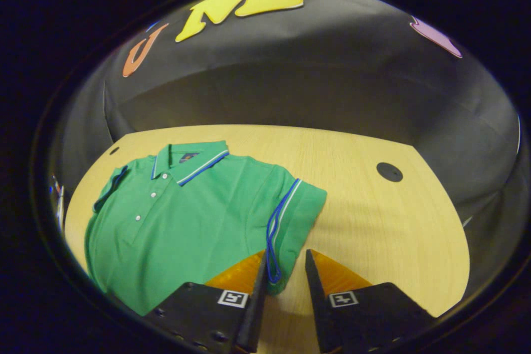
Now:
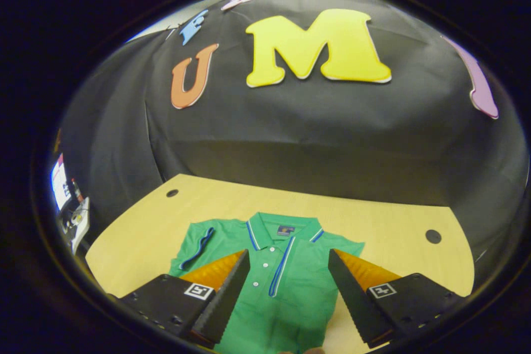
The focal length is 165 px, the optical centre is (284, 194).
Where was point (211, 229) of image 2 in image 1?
[126, 168]
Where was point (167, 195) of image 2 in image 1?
[110, 153]
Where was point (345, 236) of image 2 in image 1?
[253, 157]
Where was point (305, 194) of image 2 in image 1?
[225, 125]
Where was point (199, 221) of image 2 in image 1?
[122, 165]
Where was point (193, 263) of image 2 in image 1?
[104, 203]
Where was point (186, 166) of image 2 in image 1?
[131, 126]
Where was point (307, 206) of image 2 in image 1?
[221, 135]
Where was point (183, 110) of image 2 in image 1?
[128, 77]
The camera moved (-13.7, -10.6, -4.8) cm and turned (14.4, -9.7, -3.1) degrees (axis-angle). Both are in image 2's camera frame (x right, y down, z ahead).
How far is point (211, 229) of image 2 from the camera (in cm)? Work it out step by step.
Same point in image 1: (126, 168)
Lens distortion: too large to triangulate
Estimated depth ≈ 35.1 cm
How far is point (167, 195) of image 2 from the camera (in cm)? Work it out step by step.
Same point in image 1: (110, 153)
Lens distortion: too large to triangulate
Estimated depth ≈ 52.2 cm
